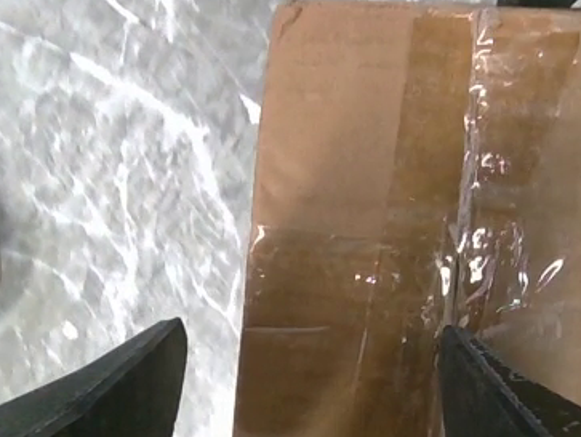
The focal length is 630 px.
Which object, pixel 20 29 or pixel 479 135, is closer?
pixel 479 135

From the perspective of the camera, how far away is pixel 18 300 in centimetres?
40.2

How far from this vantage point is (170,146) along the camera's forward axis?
392mm

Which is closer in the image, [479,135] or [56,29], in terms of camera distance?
[479,135]

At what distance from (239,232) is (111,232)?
0.081 m

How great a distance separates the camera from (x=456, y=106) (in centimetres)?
14.6

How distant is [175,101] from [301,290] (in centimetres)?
26.9

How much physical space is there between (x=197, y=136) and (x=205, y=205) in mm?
42

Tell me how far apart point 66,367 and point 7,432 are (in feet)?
1.090

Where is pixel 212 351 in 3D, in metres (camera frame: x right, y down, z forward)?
(-0.047, 0.080, 0.375)

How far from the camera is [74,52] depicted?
0.409 meters

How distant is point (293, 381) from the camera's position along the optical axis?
5.84 inches

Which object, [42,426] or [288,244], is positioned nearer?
[42,426]

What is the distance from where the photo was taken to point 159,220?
15.31 inches

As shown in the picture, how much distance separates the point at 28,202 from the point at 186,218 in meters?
0.105

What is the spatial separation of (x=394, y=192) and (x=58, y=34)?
333 mm

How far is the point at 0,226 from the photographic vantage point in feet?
1.342

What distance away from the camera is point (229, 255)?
37.8 centimetres

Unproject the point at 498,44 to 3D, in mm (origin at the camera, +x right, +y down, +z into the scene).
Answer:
(48, -40, 145)

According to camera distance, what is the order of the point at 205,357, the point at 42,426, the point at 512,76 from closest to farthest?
the point at 42,426 < the point at 512,76 < the point at 205,357

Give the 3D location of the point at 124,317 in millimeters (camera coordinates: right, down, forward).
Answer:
(-101, 61, 388)

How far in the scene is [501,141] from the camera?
14.3 cm

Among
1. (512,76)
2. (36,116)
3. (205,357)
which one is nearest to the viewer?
(512,76)
